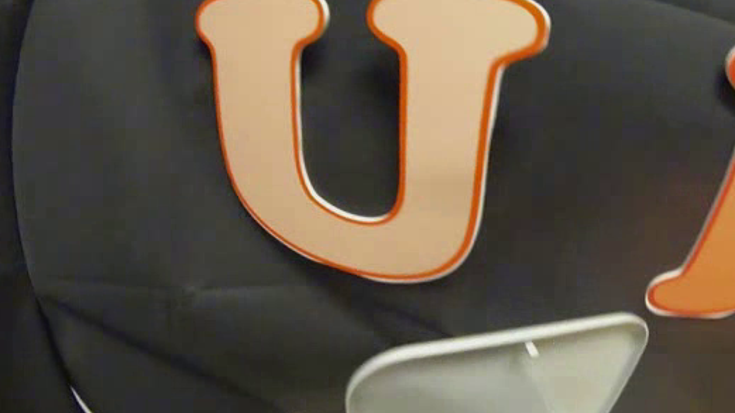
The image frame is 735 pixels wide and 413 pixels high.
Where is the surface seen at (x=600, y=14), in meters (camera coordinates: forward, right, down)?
(0.295, 0.166, -0.179)

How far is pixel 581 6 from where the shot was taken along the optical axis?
29.7cm

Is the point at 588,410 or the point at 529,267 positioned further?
the point at 529,267

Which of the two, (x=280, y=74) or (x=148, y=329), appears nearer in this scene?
(x=280, y=74)

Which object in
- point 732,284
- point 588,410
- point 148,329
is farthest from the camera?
point 148,329

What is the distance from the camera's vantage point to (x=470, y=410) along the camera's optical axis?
25.7cm

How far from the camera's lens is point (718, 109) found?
28.6 cm

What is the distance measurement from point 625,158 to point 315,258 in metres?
0.325

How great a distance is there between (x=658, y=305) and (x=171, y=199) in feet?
1.800

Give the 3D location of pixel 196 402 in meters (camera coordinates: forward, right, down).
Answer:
(0.673, -0.322, 0.350)

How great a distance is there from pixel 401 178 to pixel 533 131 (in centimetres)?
12.0

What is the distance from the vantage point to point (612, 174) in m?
0.339

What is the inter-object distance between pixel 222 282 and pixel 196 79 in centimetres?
26.4

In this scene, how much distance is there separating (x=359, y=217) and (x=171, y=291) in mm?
295

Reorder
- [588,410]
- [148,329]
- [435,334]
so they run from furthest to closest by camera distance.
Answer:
[148,329] → [435,334] → [588,410]

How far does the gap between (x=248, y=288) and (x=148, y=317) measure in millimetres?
180

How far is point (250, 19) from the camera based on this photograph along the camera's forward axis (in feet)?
1.272

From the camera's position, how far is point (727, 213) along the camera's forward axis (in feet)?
1.025

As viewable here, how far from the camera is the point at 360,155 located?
0.408 metres

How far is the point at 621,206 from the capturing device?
0.348 metres

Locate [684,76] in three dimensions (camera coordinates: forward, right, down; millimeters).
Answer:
(288, 244, -130)

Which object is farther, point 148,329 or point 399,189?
point 148,329

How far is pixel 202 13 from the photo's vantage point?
15.79 inches
